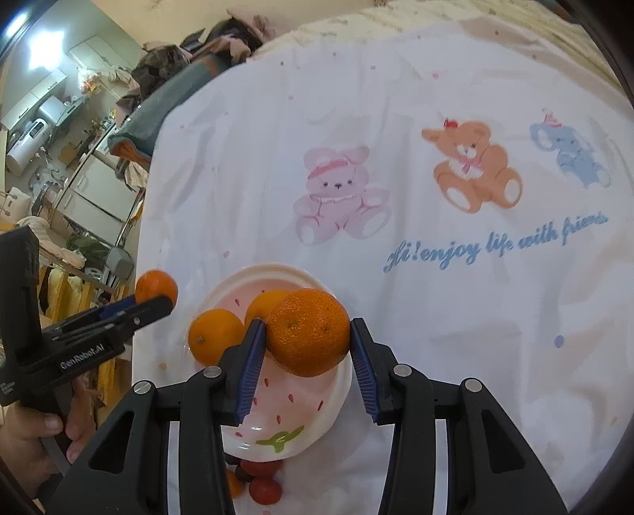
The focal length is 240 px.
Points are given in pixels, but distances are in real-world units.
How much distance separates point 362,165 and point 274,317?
226mm

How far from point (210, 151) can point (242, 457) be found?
18.87 inches

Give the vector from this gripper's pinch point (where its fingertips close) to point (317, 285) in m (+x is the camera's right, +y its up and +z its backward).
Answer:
(0.008, 0.017, -0.087)

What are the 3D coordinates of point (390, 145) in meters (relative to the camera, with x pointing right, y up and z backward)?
(0.100, 0.143, -0.258)

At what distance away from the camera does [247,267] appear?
261 millimetres

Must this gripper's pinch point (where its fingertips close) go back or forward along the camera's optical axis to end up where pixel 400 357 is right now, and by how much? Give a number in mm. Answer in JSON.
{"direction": "forward", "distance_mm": 39}

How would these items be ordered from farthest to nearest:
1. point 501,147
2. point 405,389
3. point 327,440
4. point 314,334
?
point 501,147 → point 327,440 → point 314,334 → point 405,389

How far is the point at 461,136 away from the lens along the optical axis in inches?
8.60

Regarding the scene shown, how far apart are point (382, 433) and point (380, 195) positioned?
0.736 feet

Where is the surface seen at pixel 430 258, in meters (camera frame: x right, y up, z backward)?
(0.104, 0.005, -0.188)

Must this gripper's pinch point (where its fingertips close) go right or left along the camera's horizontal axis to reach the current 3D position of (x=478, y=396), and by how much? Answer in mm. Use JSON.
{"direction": "right", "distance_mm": 55}

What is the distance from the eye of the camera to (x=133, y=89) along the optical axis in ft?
1.77

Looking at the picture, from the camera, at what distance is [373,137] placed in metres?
0.28

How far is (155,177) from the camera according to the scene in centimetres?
38.1

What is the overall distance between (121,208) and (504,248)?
2804 mm

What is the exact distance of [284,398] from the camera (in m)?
0.20

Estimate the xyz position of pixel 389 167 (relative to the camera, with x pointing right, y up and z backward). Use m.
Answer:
(0.092, 0.107, -0.248)

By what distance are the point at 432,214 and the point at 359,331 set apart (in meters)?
0.15

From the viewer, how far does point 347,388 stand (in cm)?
16.3

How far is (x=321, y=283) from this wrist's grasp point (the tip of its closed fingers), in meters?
0.09

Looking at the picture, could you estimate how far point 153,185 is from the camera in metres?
0.38

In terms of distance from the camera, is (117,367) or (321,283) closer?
(321,283)

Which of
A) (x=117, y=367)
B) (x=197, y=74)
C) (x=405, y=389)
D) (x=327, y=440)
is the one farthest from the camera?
(x=117, y=367)

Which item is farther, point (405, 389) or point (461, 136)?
point (461, 136)

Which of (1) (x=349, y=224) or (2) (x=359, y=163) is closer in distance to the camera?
(1) (x=349, y=224)

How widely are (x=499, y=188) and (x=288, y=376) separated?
0.916ft

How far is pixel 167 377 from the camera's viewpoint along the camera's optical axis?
25.1cm
